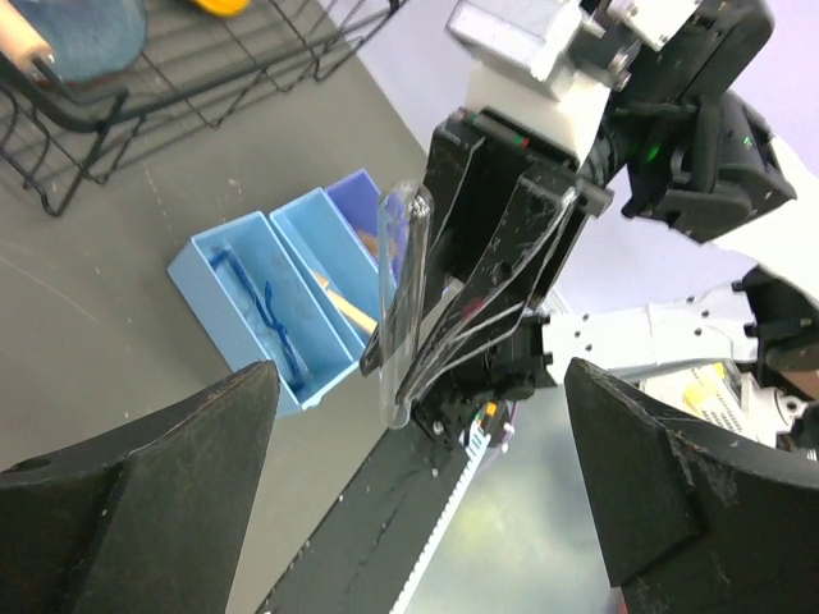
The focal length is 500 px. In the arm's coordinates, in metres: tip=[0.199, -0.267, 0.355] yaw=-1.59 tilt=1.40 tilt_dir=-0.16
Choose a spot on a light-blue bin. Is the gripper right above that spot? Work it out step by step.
Light-blue bin: at (223, 306)
Going straight down, the gripper lands at: (139, 487)
Offset right in the image ≈ 0.017 m
Offset up in the image ≈ 0.140 m
Image right, in the arm's axes = (cos(yaw), sin(yaw)) = (cos(-1.59), sin(-1.59)) = (-0.019, -1.000)
Image up, in the arm's axes = (-sin(yaw), cos(yaw)) = (1.000, -0.019)
Move = offset right · image right + offset up · image up = 0.017 · (-0.019, -1.000) + 0.140 · (1.000, -0.019) = (0.140, -0.020) m
New position = tip + move = (0.199, -0.267) + (0.140, -0.020) = (0.339, -0.287) m
Length of the move = √(0.140² + (-0.020)²) = 0.141 m
Lined up (within 0.02 m)? 0.141 ≥ 0.02, so no
